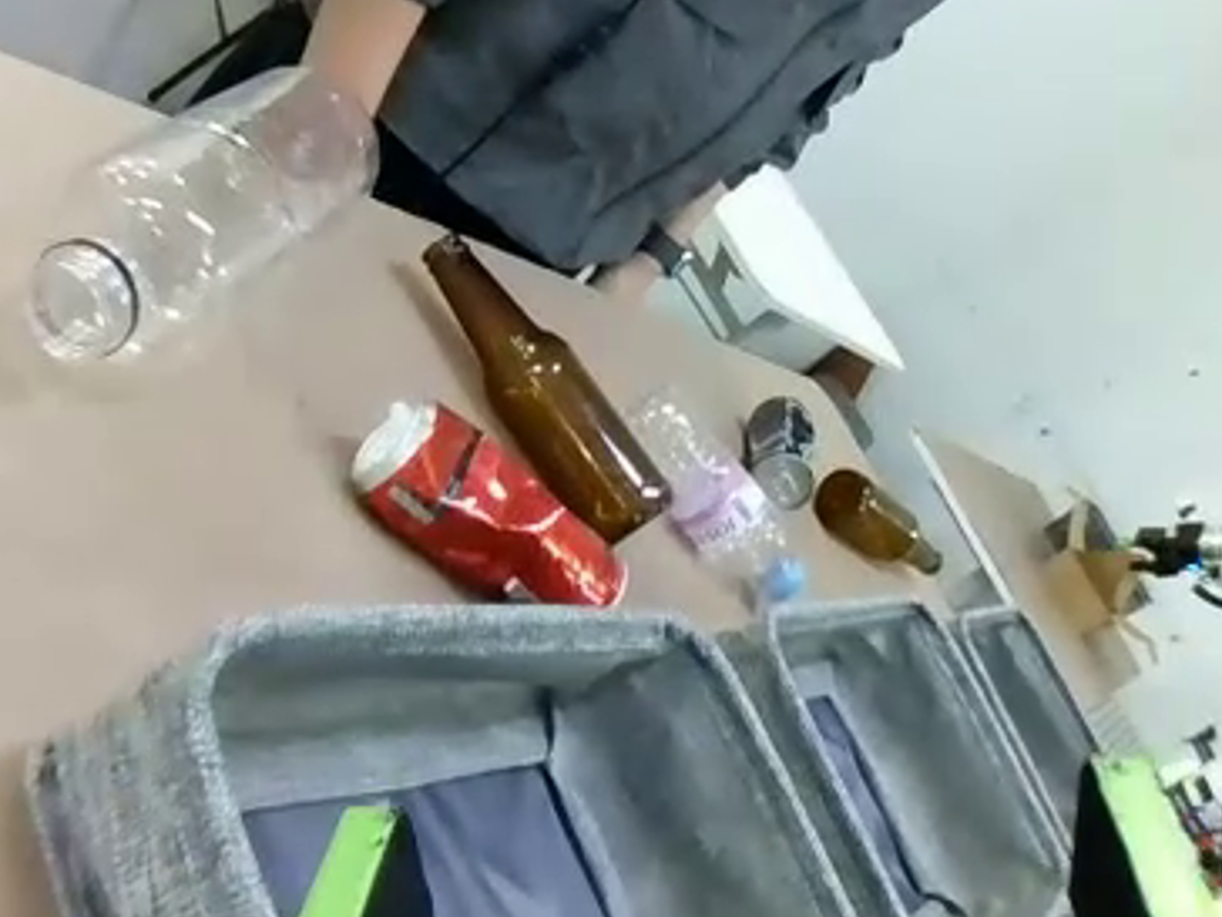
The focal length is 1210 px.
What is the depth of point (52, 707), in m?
0.33
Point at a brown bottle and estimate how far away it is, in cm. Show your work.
Pixel: (572, 438)
Opposite edges: (434, 247), (639, 526)
Apparent span = √((639 − 434)² + (526 − 247)²) = 346 px
Real span ≈ 19.4 cm
Depth = focal length × real span ÷ apparent span = 1210 × 19.4 ÷ 346 = 67.8 cm
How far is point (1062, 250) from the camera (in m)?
4.09
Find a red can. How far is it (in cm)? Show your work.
Pixel: (438, 482)
Opposite edges: (451, 572), (529, 471)
Apparent span = √((529 − 451)² + (572 − 471)²) = 128 px
Real span ≈ 5.6 cm
Depth = focal length × real span ÷ apparent span = 1210 × 5.6 ÷ 128 = 52.9 cm
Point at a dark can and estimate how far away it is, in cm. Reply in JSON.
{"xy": [783, 431], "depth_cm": 93.7}
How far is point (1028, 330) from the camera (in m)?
4.10
